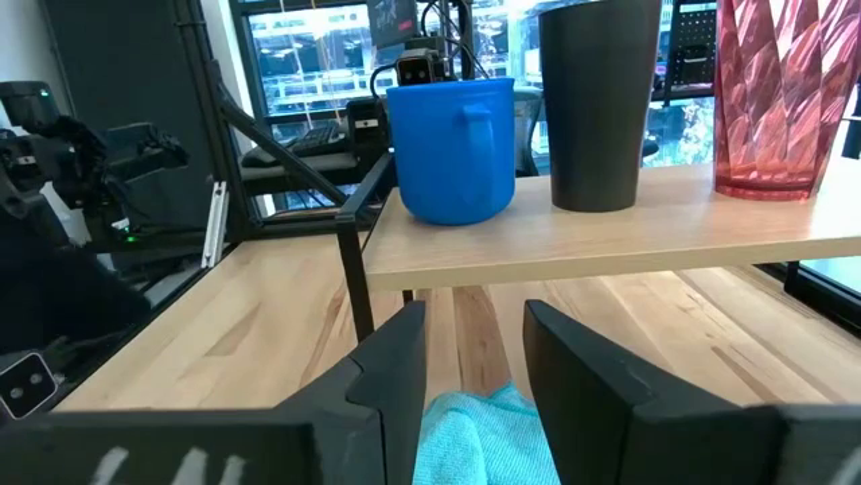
Input: Range to the blue mug near x=452, y=116?
Output: approximately 258mm
Input: Before I do anything, I need to know how wide the blue mug near x=452, y=116 is.
Output: approximately 79mm
